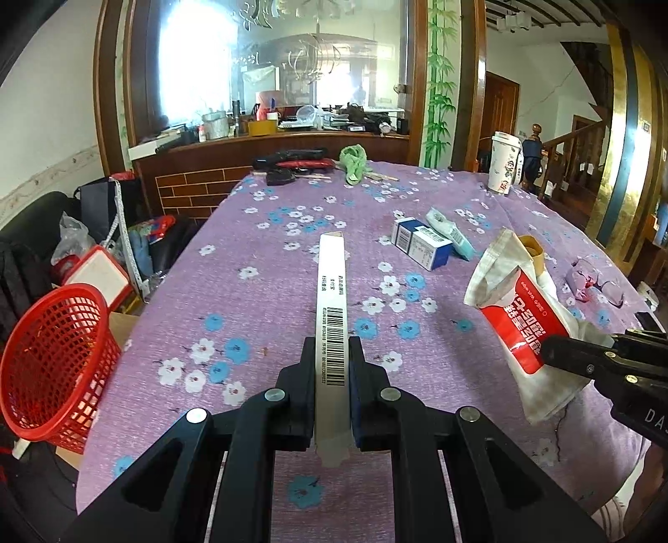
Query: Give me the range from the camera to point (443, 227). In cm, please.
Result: 29.5 cm.
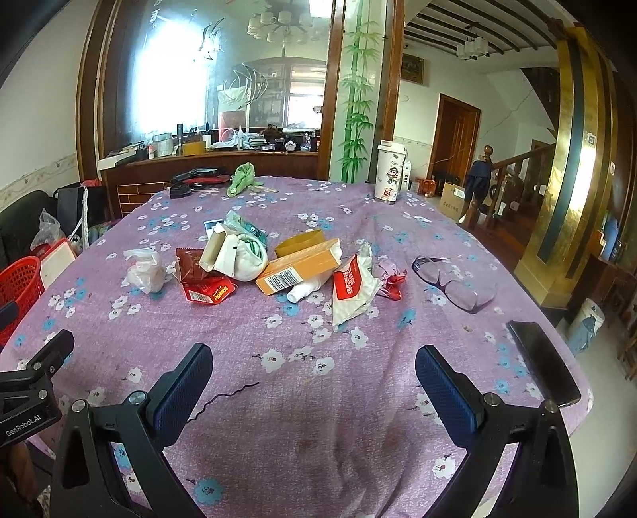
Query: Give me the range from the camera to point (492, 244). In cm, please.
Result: 215.3 cm.
